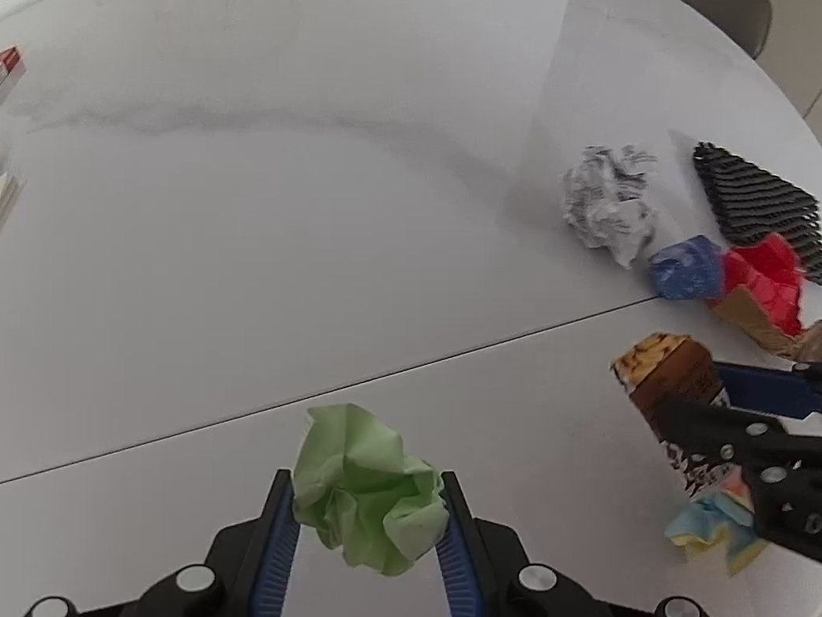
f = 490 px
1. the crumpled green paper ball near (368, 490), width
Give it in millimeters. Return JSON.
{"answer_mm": 38}
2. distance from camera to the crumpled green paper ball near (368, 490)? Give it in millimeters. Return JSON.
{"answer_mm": 103}
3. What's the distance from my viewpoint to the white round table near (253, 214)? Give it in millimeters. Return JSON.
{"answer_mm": 259}
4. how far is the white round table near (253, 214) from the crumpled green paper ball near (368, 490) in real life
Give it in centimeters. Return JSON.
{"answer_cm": 20.4}
